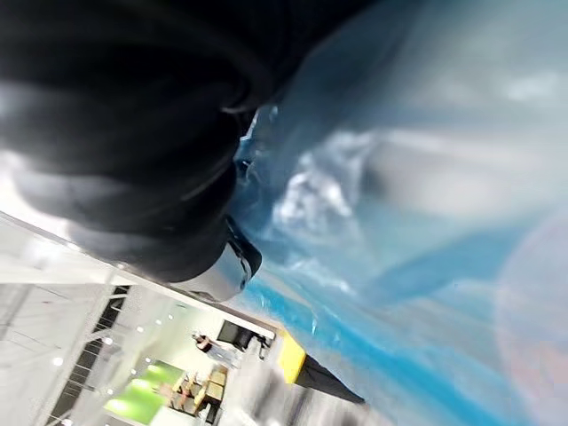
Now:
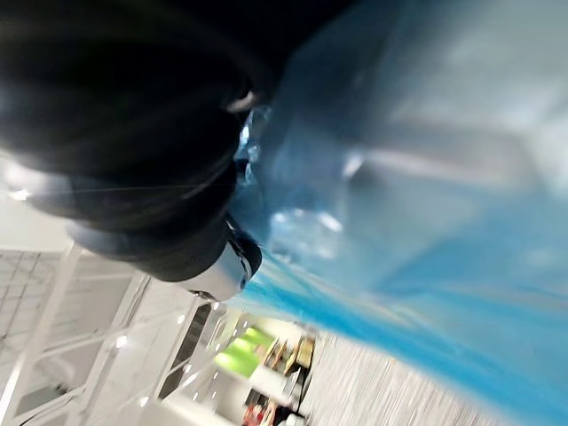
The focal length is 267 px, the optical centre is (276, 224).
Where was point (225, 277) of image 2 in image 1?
on the gripper
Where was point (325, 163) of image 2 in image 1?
moved
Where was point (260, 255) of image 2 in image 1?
on the gripper
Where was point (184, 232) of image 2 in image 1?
on the gripper
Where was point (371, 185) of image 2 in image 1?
moved
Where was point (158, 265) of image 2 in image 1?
on the gripper
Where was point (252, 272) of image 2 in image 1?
on the gripper
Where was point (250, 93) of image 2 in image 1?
on the gripper
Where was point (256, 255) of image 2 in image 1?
on the gripper
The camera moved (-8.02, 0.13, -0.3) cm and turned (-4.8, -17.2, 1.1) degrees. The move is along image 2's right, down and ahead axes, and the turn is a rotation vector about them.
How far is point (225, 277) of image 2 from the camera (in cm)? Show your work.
In image 1: it moves with the camera, so can't triangulate
Estimated depth ≈ 10.9 cm
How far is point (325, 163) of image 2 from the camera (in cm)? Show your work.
In image 1: it moved, so can't triangulate
Estimated depth ≈ 8.9 cm
